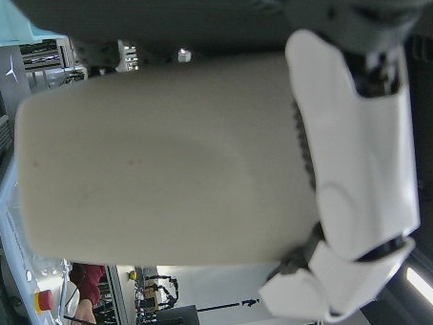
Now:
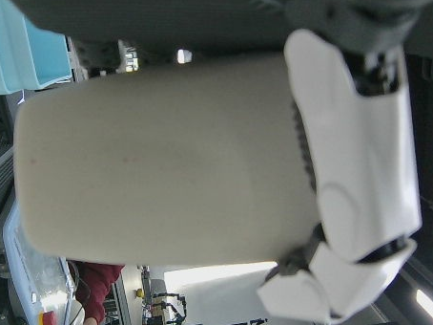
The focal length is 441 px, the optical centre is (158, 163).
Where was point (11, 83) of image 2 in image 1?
[2, 33]
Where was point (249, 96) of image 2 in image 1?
moved
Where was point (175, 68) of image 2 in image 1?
on the gripper
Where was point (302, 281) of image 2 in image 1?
on the gripper
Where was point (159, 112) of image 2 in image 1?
moved
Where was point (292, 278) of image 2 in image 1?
on the gripper
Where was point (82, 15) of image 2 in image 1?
on the gripper
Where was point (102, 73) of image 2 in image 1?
on the gripper
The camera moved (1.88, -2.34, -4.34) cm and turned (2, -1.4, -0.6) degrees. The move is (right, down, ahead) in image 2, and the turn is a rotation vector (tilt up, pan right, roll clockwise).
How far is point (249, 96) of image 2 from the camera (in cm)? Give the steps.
Same point in image 1: it moved, so can't triangulate
Depth ~ 10.2 cm
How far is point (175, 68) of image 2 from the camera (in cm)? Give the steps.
Same point in image 1: it moves with the camera, so can't triangulate
Depth ~ 11.2 cm
